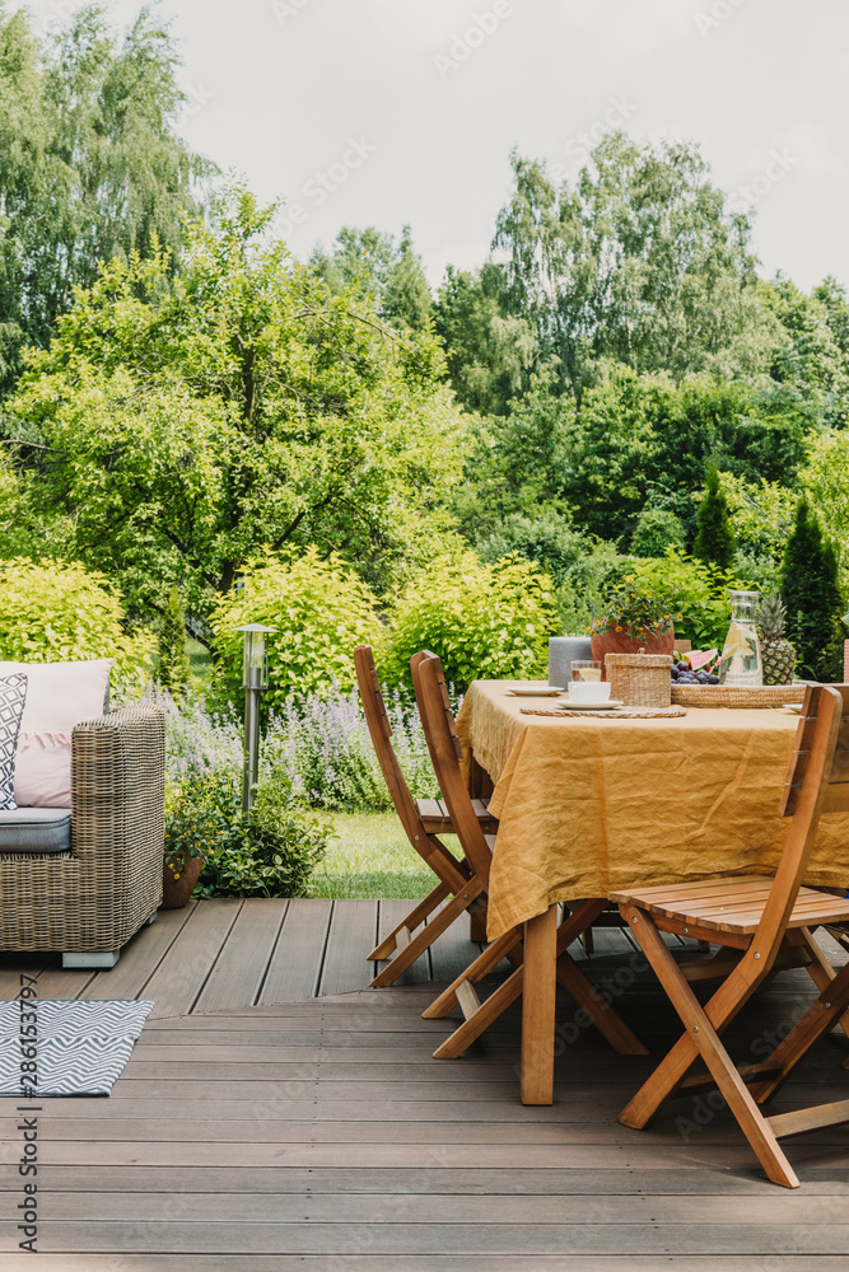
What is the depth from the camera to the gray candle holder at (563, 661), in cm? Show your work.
Opposite edges: (565, 636), (565, 690)
True span across the line of sight ~ 15.6 cm
Apparent span = 690 - 636 = 54 px
Focal length ~ 1120 px
Distance = focal length * true span / apparent span = 1120 * 15.6 / 54 = 323.6 cm
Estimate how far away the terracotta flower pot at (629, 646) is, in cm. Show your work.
Opposite edges: (591, 657), (673, 631)
True span across the line of sight ~ 22.4 cm
Apparent span = sqrt((673 - 591)**2 + (657 - 631)**2) = 86 px
Distance = focal length * true span / apparent span = 1120 * 22.4 / 86 = 291.7 cm
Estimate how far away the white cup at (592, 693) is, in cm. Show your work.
Opposite edges: (568, 693), (610, 694)
True span across the line of sight ~ 9.7 cm
Apparent span = sqrt((610 - 568)**2 + (694 - 693)**2) = 42 px
Distance = focal length * true span / apparent span = 1120 * 9.7 / 42 = 258.7 cm
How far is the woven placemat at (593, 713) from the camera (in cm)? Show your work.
Opposite edges: (521, 712), (687, 712)
True span across the line of sight ~ 37.4 cm
Apparent span = 687 - 521 = 166 px
Distance = focal length * true span / apparent span = 1120 * 37.4 / 166 = 252.3 cm
